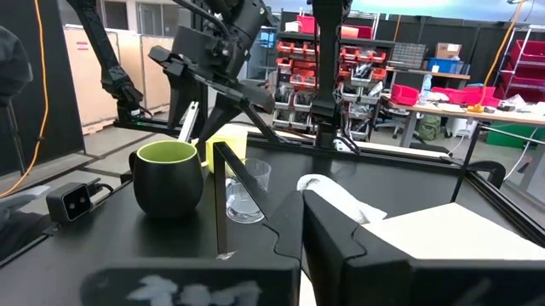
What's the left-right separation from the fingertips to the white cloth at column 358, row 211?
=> right 120 mm
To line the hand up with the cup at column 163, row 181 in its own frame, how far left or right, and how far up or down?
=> left 166 mm / down 117 mm
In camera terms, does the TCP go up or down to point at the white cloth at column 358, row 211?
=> down
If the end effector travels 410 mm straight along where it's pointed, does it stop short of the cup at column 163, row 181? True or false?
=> false
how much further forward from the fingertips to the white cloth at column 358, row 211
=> 270 mm
